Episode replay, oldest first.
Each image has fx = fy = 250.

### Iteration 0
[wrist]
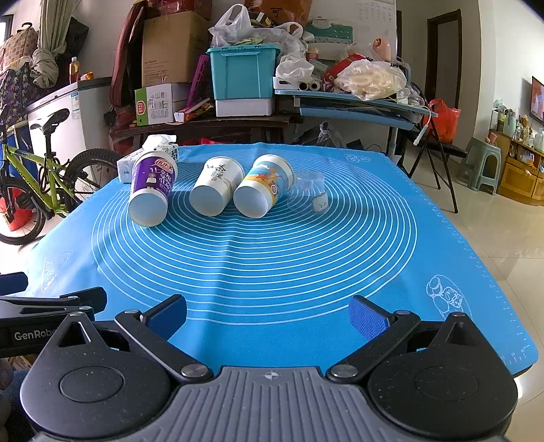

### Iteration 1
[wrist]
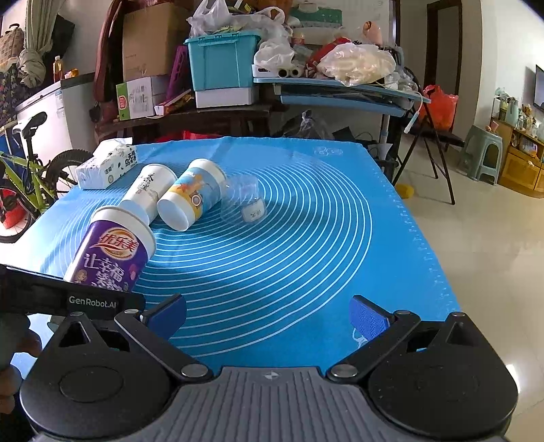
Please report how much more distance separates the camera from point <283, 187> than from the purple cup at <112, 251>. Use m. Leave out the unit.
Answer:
0.210
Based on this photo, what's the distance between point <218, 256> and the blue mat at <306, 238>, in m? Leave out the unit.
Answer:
0.100
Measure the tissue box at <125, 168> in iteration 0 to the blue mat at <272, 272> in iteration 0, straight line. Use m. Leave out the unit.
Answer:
0.388
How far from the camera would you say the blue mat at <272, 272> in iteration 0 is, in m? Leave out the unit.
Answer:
0.249
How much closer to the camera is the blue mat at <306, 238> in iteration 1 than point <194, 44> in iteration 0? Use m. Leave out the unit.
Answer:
0.643
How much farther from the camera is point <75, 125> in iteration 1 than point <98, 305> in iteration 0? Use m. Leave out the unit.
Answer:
0.856
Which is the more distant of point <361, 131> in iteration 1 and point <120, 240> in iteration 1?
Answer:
point <361, 131> in iteration 1
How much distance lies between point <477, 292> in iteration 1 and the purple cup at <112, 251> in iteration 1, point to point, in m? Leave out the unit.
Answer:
1.186
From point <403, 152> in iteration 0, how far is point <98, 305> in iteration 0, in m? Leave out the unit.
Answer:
1.683
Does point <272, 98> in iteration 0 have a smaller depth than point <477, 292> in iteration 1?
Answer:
no
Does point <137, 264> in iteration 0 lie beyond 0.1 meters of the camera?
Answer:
yes
